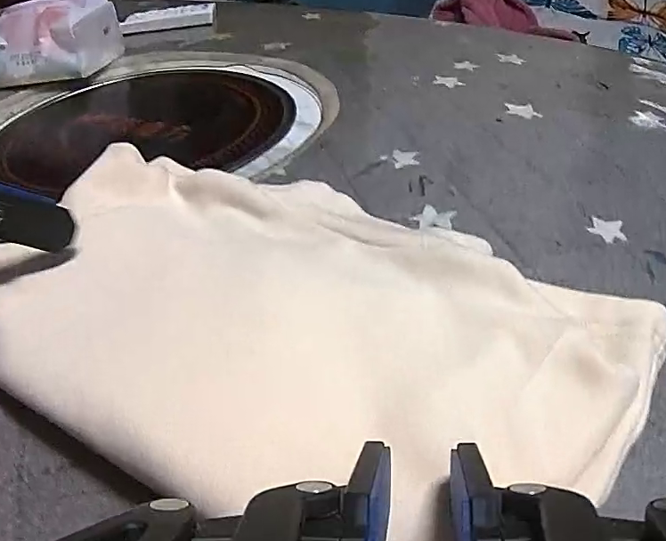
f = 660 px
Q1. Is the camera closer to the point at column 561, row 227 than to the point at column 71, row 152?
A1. Yes.

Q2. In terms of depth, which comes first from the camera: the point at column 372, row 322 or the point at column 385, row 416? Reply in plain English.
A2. Of the point at column 372, row 322 and the point at column 385, row 416, the lower depth value goes to the point at column 385, row 416.

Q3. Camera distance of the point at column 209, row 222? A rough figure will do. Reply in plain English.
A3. The distance between the camera and the point at column 209, row 222 comes out to 29 centimeters.

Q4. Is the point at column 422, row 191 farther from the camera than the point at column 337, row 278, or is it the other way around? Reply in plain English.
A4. Of the point at column 422, row 191 and the point at column 337, row 278, the camera is farther from the point at column 422, row 191.

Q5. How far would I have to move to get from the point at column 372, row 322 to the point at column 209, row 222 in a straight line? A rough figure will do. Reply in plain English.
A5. The distance of the point at column 372, row 322 from the point at column 209, row 222 is about 10 centimeters.

